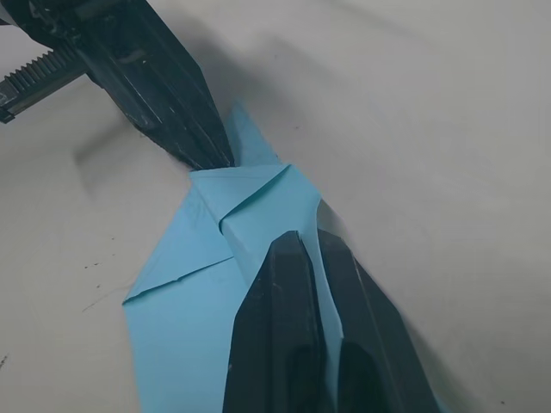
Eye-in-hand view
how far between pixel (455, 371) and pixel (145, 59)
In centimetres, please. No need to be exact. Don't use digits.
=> fourteen centimetres
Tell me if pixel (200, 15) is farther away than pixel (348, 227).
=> yes
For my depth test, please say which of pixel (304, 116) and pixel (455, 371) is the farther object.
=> pixel (304, 116)
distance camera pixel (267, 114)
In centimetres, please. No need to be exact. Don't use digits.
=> fifteen centimetres
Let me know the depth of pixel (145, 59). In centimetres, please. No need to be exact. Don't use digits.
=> twelve centimetres
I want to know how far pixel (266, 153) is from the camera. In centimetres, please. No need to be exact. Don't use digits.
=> fourteen centimetres
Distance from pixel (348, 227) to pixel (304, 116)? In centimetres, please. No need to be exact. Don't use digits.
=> six centimetres
